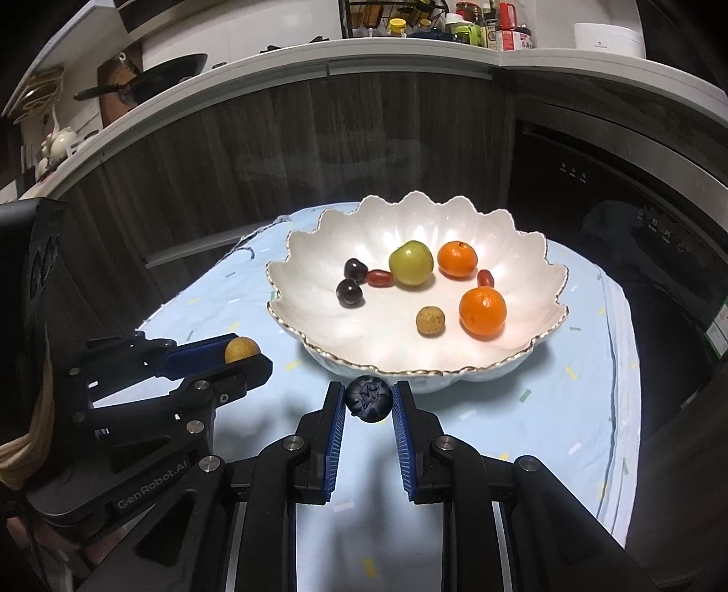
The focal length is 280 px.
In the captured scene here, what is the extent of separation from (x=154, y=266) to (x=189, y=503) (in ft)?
2.651

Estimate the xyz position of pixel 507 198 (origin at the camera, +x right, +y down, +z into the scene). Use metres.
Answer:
(0.349, -0.286, 0.590)

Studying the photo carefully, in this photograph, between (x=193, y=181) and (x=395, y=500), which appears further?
(x=193, y=181)

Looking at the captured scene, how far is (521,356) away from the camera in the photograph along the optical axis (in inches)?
5.83

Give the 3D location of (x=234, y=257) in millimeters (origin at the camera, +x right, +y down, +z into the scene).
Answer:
(-205, -87, 394)

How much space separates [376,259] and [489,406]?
22.3 cm

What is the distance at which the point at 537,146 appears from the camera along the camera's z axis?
414mm

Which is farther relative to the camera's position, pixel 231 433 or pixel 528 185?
pixel 528 185

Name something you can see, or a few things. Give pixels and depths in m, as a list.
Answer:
- scalloped bowl (537, 339): 0.171 m
- blueberry (368, 400): 0.114 m

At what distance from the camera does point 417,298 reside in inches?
11.50

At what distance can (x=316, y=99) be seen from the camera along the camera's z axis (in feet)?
1.417

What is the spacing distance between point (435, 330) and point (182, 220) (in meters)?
0.647

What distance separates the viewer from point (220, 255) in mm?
644

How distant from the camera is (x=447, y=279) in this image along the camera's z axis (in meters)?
0.310

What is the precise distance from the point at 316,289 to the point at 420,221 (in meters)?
0.167

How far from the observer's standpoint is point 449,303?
28.2 centimetres

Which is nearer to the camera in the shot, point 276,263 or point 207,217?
point 276,263

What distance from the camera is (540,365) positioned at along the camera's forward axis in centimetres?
21.8
